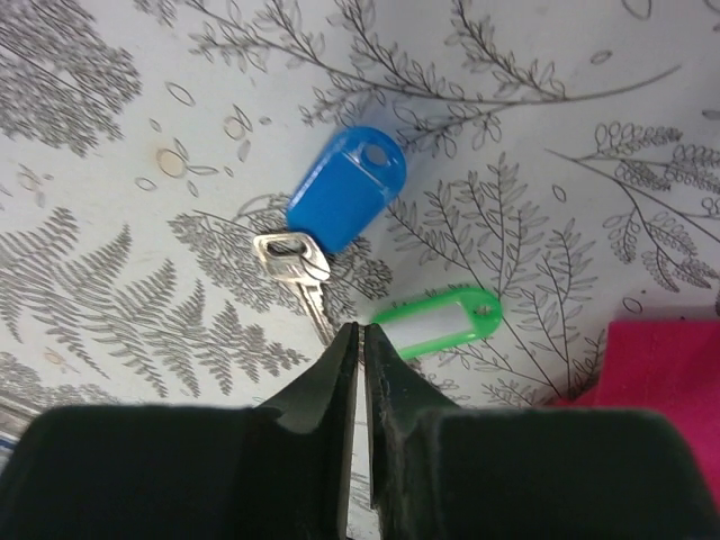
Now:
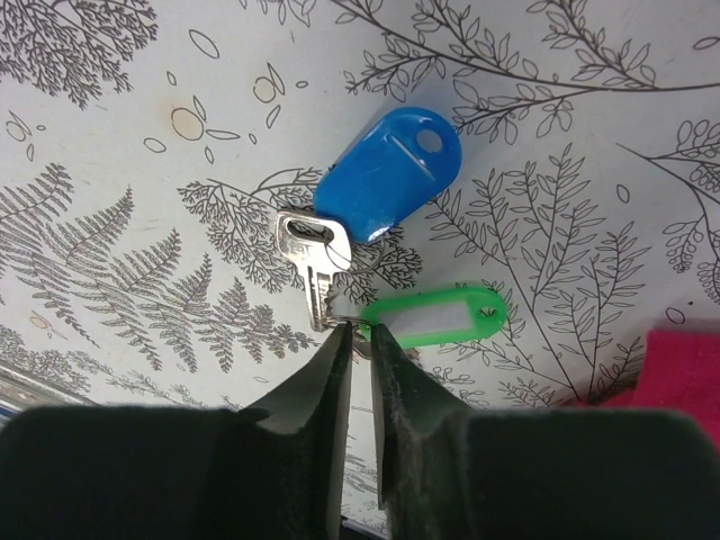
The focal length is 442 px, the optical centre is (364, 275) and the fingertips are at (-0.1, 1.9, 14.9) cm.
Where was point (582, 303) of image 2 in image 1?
[543, 299]
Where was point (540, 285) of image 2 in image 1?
[502, 285]
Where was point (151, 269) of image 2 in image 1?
[150, 298]
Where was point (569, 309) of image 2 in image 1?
[533, 307]
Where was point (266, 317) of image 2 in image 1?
[257, 337]
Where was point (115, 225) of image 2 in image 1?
[116, 259]
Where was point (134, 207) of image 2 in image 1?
[131, 241]
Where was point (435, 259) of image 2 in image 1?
[403, 268]
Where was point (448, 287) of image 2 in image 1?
[419, 294]
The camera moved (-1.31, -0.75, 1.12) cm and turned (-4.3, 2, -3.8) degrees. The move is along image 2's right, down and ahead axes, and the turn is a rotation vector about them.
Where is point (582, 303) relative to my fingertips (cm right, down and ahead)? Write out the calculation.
In image 1: (543, 299)
Lens distortion: small
With the camera's turn undone = (543, 299) rotated by (4.3, -2, 3.8) degrees = (524, 277)
Parallax in x = 524 − 582 = -58 px
Pixels from centre = 524 − 364 = 160 px
Depth = (focal length × move right − pixels from centre × move ahead) / parallax = (442 × (-1.31) − 160 × 1.12) / (-58) = (-579.02 − 179.2) / (-58) = -758.22 / (-58) = 13.1 cm
Right of the camera = (x − centre x) × depth / focal length = (582 − 364) × 13.1 / 442 = 6.5 cm
Down from the camera = (y − centre y) × depth / focal length = (303 − 275) × 13.1 / 442 = 0.8 cm
Offset = (right, down, depth) − fingertips = (6.5, 0.8, 13.1) − (-0.1, 1.9, 14.9) = (6.6, -1.1, -1.8) cm
If I closed now, would that point be between the fingertips? no
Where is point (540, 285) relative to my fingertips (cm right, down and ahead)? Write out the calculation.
In image 1: (502, 285)
Lens distortion: small
With the camera's turn undone = (502, 285) rotated by (4.3, -2, 3.8) degrees = (485, 260)
Parallax in x = 485 − 540 = -55 px
Pixels from centre = 485 − 364 = 121 px
Depth = (focal length × move right − pixels from centre × move ahead) / parallax = (442 × (-1.31) − 121 × 1.12) / (-55) = (-579.02 − 135.52) / (-55) = -714.54 / (-55) = 13.0 cm
Right of the camera = (x − centre x) × depth / focal length = (540 − 364) × 13.0 / 442 = 5.2 cm
Down from the camera = (y − centre y) × depth / focal length = (285 − 275) × 13.0 / 442 = 0.3 cm
Offset = (right, down, depth) − fingertips = (5.2, 0.3, 13.0) − (-0.1, 1.9, 14.9) = (5.3, -1.6, -1.9) cm
If I closed now, would that point be between the fingertips? no
